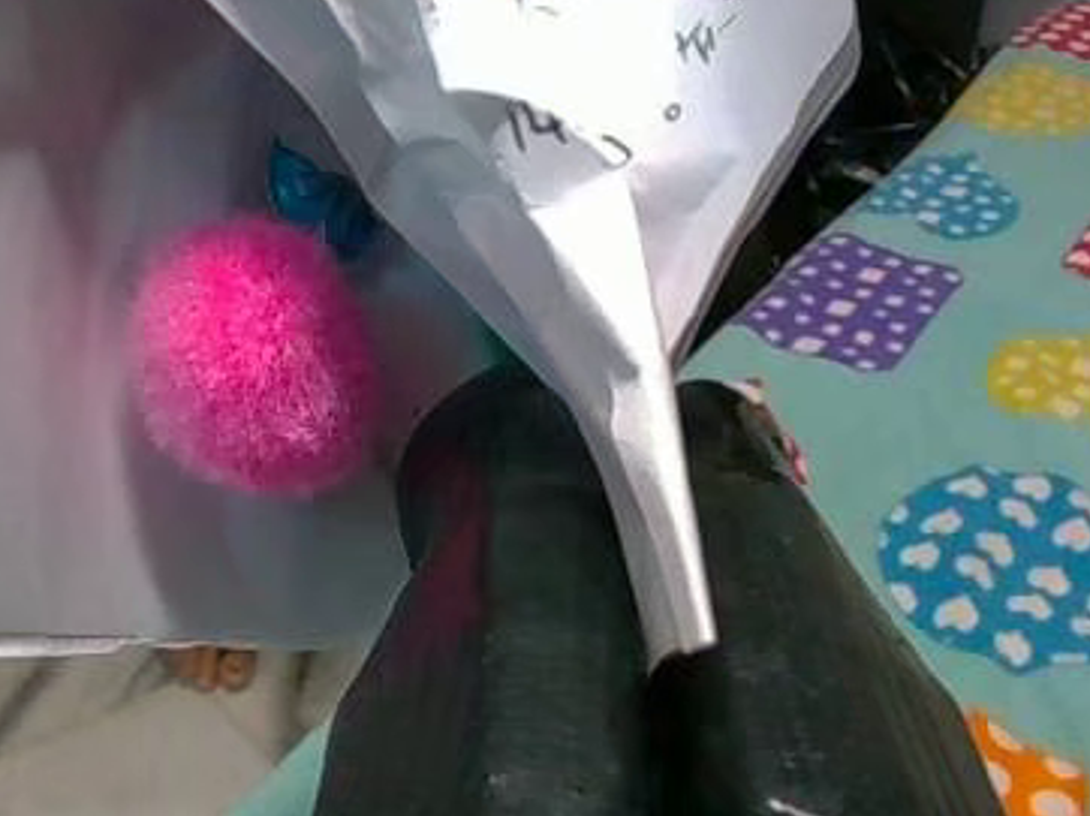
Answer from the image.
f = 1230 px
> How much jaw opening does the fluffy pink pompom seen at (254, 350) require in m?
About 0.019 metres.
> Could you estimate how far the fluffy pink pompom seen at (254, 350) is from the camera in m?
About 0.097 metres.
